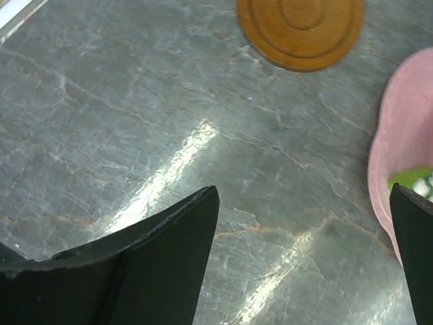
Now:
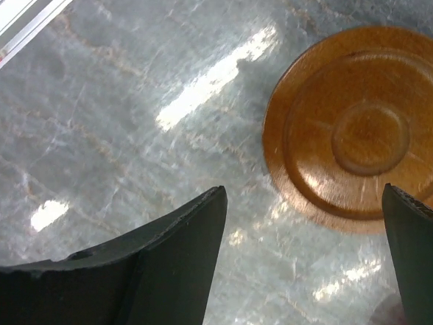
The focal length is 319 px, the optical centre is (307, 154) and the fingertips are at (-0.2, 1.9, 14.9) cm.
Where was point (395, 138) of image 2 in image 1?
[316, 5]
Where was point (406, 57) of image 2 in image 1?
out of view
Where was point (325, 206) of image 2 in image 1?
[288, 54]
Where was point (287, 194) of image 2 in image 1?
[264, 52]
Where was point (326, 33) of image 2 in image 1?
out of view
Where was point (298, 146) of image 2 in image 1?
[261, 15]
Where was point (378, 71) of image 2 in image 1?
out of view
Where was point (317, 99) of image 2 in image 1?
out of view
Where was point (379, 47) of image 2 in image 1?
out of view
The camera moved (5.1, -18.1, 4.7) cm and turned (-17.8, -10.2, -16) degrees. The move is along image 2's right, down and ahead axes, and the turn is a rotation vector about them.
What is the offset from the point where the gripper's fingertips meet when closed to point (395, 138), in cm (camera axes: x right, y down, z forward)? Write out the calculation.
Match in image 1: (316, 5)
Lens distortion: small
Corrected for the turn = (316, 5) rotated by (17.8, 10.2, 16) degrees = (452, -129)
Parallax in y = -129 - 138 = -267 px
Pixels from centre = -129 - 154 = -283 px
Depth = (focal length * move down - pixels from centre * move ahead) / parallax = (319 * (-18.1) - (-283) * 4.7) / (-267) = (-5773.9 - (-1330.1)) / (-267) = -4443.8 / (-267) = 16.6 cm
Right of the camera = (x - centre x) * depth / focal length = (395 - 307) * 16.6 / 319 = 4.6 cm
Down from the camera = (y - centre y) * depth / focal length = (138 - 154) * 16.6 / 319 = -0.8 cm
From the fingertips = (right, down, depth) - fingertips = (4.6, -0.8, 16.6) - (-0.2, 1.9, 14.9) = (4.8, -2.7, 1.7) cm
Between the fingers? no
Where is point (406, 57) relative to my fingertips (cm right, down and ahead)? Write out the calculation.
Match in image 1: out of view, so can't triangulate
Estimated depth ~ 14.7 cm
Right of the camera = (x - centre x) * depth / focal length = (406 - 307) * 14.7 / 319 = 4.6 cm
Down from the camera = (y - centre y) * depth / focal length = (57 - 154) * 14.7 / 319 = -4.5 cm
From the fingertips = (right, down, depth) - fingertips = (4.6, -4.5, 14.7) - (-0.2, 1.9, 14.9) = (4.8, -6.4, -0.2) cm
Between the fingers? no
